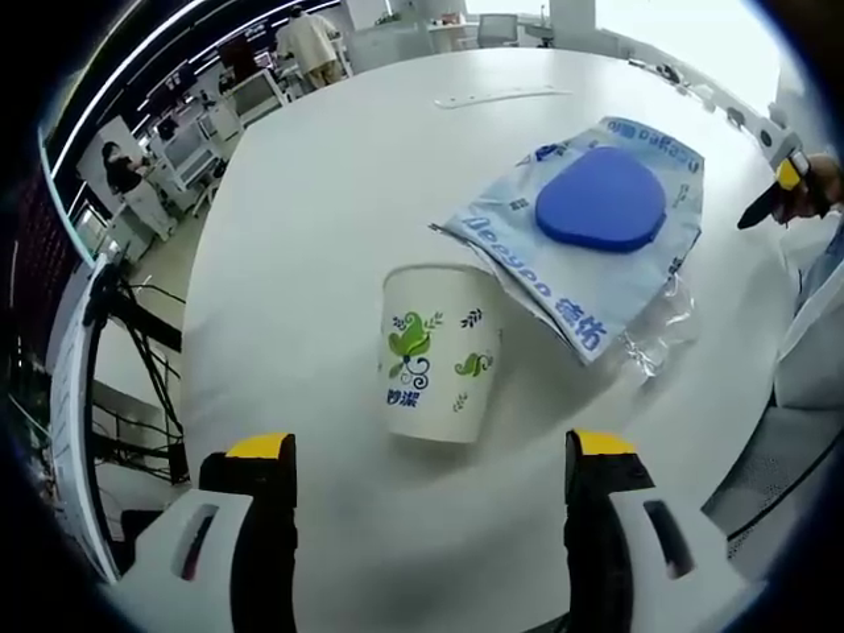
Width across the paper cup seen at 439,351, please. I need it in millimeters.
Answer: 56 mm
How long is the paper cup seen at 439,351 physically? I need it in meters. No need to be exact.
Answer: 0.08 m
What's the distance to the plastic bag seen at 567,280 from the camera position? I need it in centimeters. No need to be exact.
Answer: 12 cm
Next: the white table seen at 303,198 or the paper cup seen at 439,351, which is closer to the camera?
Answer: the paper cup
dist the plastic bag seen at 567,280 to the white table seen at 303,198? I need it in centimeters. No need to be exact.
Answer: 31 cm
